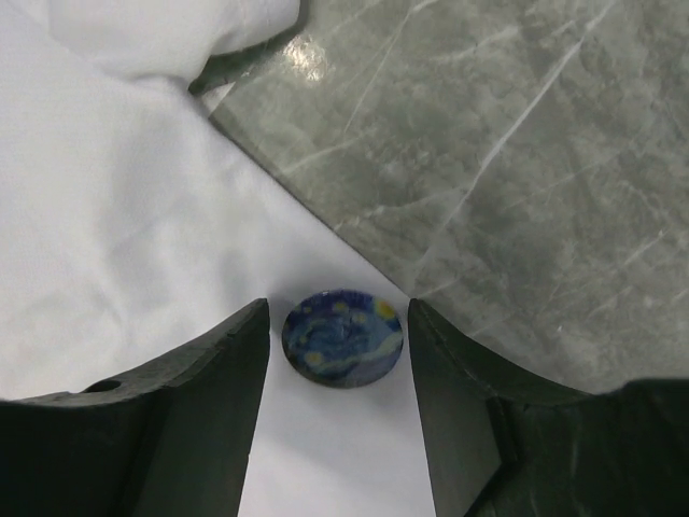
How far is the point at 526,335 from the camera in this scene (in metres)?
0.16

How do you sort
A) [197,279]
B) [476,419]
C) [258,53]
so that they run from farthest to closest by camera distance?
[197,279]
[258,53]
[476,419]

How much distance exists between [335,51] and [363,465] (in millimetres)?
158

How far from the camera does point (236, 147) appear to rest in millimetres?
134

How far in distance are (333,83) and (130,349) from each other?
0.12m

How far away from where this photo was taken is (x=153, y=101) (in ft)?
0.40

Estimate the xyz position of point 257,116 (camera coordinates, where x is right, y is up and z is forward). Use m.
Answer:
(-0.030, 0.044, 0.133)

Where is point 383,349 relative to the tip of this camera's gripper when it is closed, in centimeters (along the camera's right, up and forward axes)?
(1.7, -1.5, 0.5)

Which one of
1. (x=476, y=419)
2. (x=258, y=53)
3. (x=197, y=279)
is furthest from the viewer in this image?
(x=197, y=279)

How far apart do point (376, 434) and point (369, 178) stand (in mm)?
103

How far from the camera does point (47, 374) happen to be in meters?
0.16

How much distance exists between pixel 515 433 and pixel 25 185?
0.534 feet

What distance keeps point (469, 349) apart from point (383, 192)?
64 mm

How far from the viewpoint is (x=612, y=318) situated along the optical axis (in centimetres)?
15.5

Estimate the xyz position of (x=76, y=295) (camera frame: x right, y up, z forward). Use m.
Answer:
(-0.100, -0.014, 0.152)

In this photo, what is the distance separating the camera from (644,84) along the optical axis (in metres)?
0.13

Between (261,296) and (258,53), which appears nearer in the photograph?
(258,53)

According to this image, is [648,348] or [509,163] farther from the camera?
[648,348]

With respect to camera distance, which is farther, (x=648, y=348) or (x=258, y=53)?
(x=648, y=348)

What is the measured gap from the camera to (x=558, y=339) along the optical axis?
0.518 feet

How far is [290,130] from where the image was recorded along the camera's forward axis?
135 millimetres

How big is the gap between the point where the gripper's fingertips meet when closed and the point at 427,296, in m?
0.03

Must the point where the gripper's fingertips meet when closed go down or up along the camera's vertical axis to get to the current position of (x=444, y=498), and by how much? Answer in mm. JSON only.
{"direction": "down", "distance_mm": 33}

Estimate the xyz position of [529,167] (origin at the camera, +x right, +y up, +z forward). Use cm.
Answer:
(5.8, 2.9, 13.8)

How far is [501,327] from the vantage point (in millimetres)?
156

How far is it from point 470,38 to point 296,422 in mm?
151

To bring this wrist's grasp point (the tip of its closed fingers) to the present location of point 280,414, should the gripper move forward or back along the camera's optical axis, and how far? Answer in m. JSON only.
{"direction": "forward", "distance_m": 0.019}
